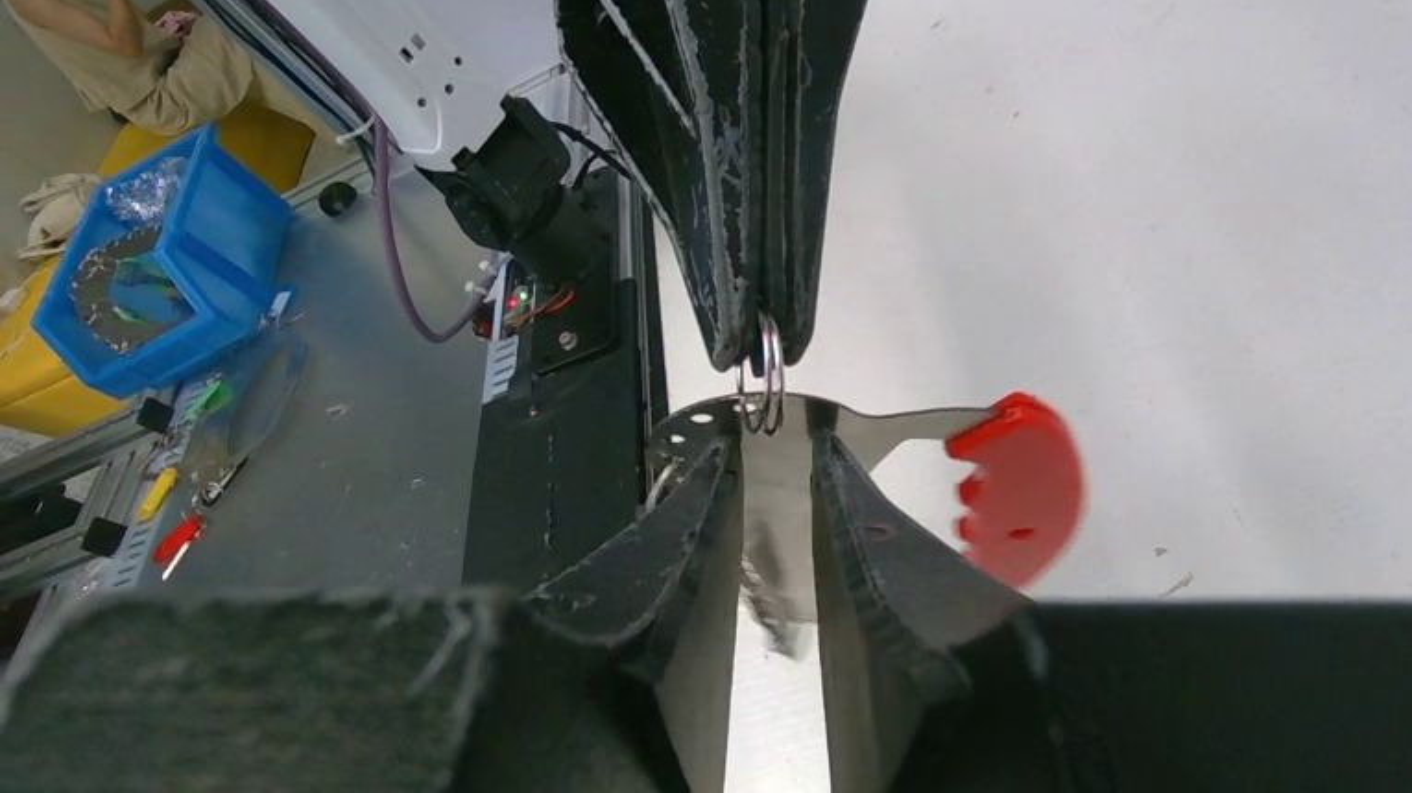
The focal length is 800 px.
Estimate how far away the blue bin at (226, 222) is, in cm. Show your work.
Real span ≈ 24.7 cm
Edge pixels: (68, 364), (261, 181)
Span in pixels = √((261 - 68)² + (364 - 181)²) = 266 px
Distance = focal length · real span / span in pixels = 800 · 24.7 / 266 = 74.3 cm
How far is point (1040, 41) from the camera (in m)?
0.559
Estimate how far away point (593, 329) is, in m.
0.572
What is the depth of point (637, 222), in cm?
62.9
